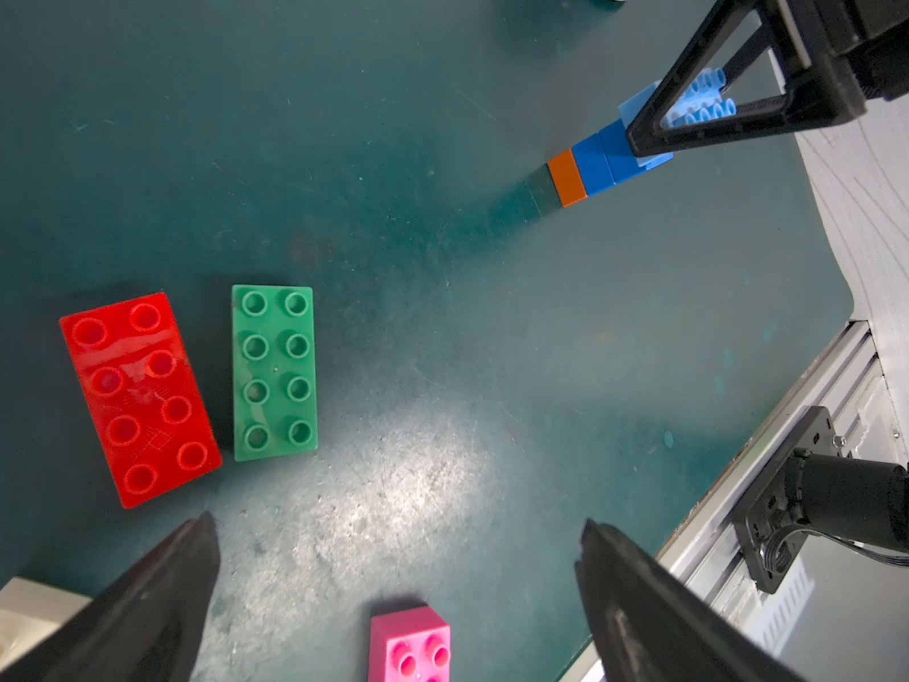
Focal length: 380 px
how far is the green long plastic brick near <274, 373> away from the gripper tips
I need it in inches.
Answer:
3.2 inches from the fingertips.
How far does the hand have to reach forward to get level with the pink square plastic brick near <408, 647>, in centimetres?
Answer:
The pink square plastic brick near <408, 647> is 2.4 centimetres ahead.
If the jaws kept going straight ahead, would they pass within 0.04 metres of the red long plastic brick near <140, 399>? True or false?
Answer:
false
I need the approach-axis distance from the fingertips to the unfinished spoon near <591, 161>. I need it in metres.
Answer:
Roughly 0.190 metres ahead of the tips.
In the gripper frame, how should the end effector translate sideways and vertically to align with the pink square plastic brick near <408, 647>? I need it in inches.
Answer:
To line the gripper up with the pink square plastic brick near <408, 647> in its own frame, it should move 0.1 inches to the right and 3.7 inches down.
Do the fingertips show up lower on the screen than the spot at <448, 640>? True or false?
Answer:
False.
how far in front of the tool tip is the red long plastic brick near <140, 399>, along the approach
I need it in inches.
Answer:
Estimated 1.8 inches.
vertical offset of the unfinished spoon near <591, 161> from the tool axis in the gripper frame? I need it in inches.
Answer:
The up/down move of the end effector in its own frame that lines it up with the unfinished spoon near <591, 161> is 2.7 inches up.
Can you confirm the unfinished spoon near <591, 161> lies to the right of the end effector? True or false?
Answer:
true
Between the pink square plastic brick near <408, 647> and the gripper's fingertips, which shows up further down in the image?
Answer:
In the image, the pink square plastic brick near <408, 647> appears further down.
